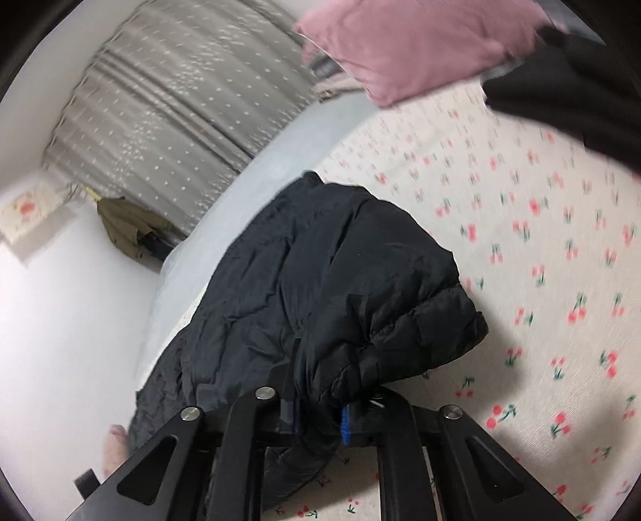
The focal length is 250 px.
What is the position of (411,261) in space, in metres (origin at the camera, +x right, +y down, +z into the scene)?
(0.033, -0.007, 0.087)

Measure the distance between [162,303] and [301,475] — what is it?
1.080 m

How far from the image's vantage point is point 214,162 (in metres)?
2.082

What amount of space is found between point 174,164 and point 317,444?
106.76 inches

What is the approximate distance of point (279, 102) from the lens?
1.784m

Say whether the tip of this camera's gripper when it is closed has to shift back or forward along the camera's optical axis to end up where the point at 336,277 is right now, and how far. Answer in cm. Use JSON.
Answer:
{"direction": "back", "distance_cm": 2.8}

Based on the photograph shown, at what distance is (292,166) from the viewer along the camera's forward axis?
61.7 cm

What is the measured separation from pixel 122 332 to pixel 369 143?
7.228 ft

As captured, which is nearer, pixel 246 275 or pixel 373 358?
pixel 373 358

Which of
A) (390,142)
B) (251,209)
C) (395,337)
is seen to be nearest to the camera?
(395,337)

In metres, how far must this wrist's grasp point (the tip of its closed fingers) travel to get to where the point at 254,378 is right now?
0.063

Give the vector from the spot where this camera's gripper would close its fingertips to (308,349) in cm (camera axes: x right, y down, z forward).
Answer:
(-0.5, -1.2, -4.3)

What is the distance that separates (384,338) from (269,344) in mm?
104

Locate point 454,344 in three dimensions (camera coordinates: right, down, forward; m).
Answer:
(0.050, 0.024, 0.080)

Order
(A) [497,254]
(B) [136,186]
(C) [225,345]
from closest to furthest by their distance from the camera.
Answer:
(A) [497,254] < (C) [225,345] < (B) [136,186]

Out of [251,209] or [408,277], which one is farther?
[251,209]

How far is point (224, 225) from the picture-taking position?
0.793 m

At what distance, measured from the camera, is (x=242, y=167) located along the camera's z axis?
2.161 meters

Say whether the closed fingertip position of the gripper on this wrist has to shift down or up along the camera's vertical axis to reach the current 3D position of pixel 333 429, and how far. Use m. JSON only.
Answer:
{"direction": "down", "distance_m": 0.021}

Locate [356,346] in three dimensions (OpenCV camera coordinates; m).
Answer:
(0.012, 0.023, 0.083)

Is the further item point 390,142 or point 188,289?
point 188,289

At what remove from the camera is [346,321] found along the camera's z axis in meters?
0.084

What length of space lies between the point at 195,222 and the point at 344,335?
2.850 m

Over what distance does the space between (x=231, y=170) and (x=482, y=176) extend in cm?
244.0

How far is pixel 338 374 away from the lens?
0.258 ft

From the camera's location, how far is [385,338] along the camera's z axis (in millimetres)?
79

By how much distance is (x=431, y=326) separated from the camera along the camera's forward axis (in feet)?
0.260
